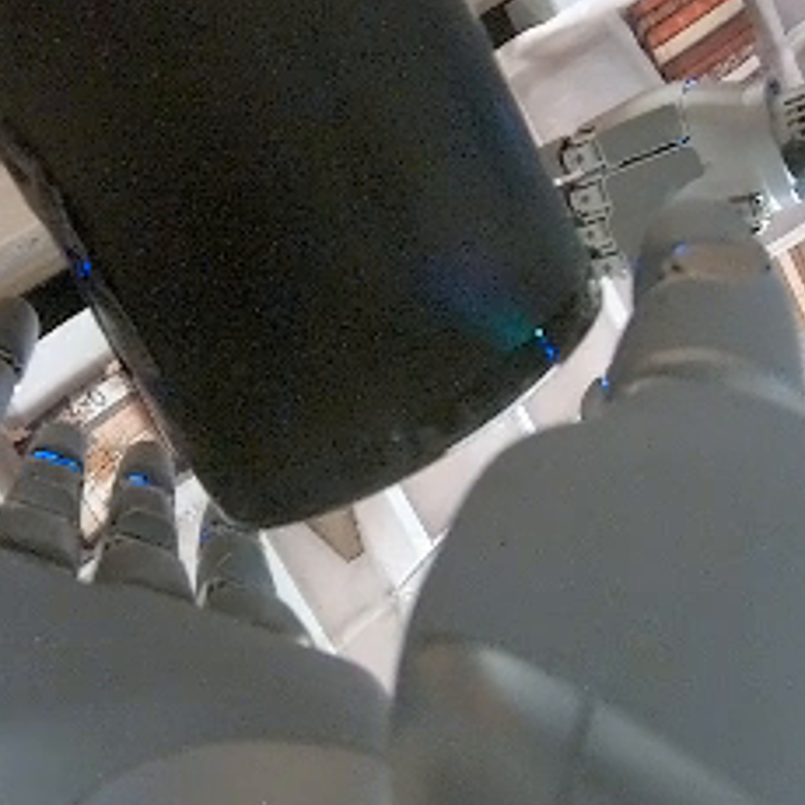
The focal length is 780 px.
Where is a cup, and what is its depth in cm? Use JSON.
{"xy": [264, 141], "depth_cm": 12.1}
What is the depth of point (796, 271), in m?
1.045
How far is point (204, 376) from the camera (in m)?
0.137
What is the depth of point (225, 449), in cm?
14.1
